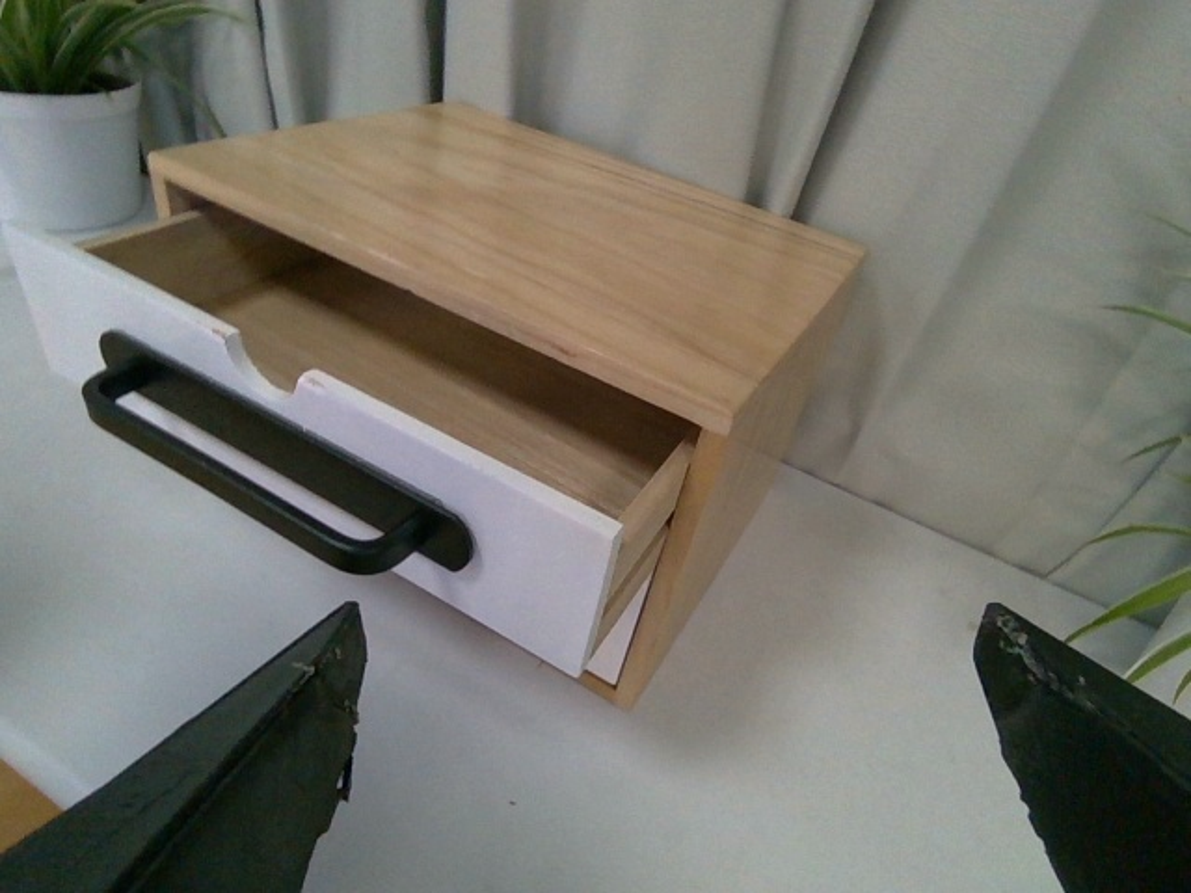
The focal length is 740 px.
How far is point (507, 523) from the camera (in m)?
0.262
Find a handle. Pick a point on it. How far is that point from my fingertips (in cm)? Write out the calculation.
Where the fingertips would meet: at (654, 621), depth ≈ 10.0 cm
Handle: at (415, 525), depth ≈ 27.5 cm
Ahead = object depth − fingertip depth = 27.5 − 10.0 = 17.5 cm
Right of the fingertips ≈ -7.5 cm
Down from the fingertips ≈ 0.4 cm
Straight-line distance = √(ahead² + right² + down²) = √(17.5² + (-7.5)² + 0.4²) = 19.0 cm
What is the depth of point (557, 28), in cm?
55.1
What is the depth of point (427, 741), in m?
0.384
